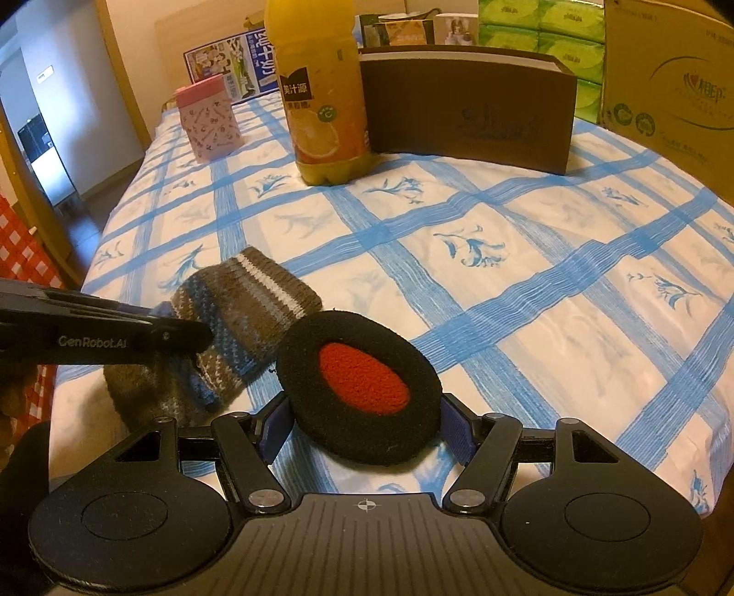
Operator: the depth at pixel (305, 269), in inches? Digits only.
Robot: 9.9
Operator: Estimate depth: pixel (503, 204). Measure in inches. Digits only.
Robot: 11.0
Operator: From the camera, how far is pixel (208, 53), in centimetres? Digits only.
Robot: 67.7
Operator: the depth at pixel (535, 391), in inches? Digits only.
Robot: 6.4
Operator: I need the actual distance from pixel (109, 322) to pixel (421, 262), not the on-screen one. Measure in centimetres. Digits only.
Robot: 19.7
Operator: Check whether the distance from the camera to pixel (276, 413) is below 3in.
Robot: no
